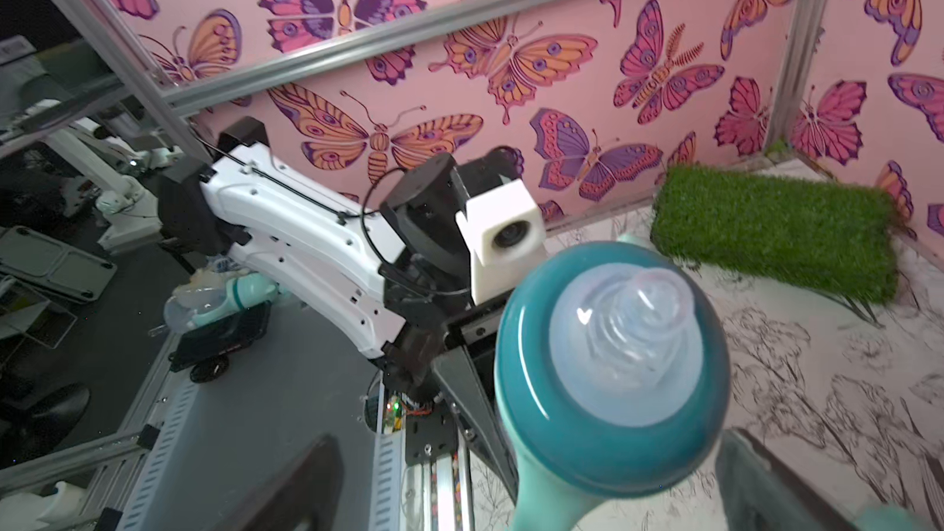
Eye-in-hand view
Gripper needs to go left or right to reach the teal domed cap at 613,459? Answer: Right.
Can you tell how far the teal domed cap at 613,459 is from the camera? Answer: 9.3 cm.
